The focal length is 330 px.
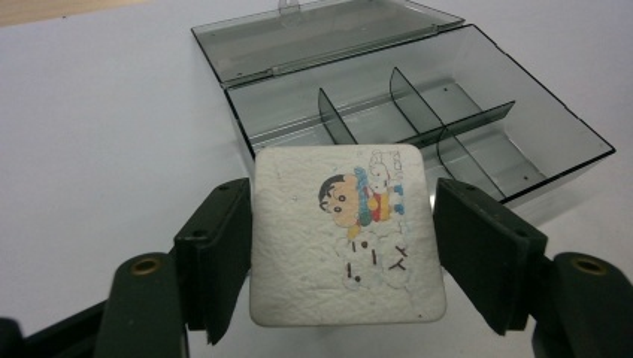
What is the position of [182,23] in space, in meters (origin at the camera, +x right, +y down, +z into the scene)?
(-0.119, -0.139, 0.285)

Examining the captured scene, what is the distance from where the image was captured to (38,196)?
19.1cm

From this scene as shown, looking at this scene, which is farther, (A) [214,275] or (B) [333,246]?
(B) [333,246]

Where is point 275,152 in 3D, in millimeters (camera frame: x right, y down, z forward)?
(-13, -8, 103)

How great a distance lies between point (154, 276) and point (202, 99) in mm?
201

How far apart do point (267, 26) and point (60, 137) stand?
7.25 inches

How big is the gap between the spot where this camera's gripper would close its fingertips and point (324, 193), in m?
0.018

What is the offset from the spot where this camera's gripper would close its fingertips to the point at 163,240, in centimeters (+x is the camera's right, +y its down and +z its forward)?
(-9.6, 2.7, 6.9)

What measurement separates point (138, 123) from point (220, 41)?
10.2 cm

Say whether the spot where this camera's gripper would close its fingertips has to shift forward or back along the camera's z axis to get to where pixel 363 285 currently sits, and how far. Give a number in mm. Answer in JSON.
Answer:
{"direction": "back", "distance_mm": 25}

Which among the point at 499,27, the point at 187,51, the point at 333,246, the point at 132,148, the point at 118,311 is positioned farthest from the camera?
the point at 499,27

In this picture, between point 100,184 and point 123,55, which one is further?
point 123,55

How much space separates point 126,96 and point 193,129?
0.061m

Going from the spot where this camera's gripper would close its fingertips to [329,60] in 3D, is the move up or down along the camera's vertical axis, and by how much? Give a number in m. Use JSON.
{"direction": "up", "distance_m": 0.082}

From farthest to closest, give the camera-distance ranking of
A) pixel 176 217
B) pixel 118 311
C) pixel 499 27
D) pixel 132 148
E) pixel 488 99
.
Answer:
pixel 499 27
pixel 488 99
pixel 132 148
pixel 176 217
pixel 118 311

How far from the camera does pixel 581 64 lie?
0.291 metres

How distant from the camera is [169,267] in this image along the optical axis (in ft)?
0.211

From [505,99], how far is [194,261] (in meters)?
0.237

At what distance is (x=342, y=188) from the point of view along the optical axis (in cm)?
9.8

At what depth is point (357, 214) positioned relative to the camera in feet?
0.313

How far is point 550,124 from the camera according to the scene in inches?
8.02

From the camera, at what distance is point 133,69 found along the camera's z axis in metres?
0.251

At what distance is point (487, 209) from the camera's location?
0.255 feet

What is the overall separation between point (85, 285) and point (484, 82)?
11.22 inches

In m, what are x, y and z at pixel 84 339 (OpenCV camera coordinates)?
(-0.043, 0.030, 0.060)

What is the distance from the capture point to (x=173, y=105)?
0.235 metres

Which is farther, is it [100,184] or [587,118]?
[587,118]
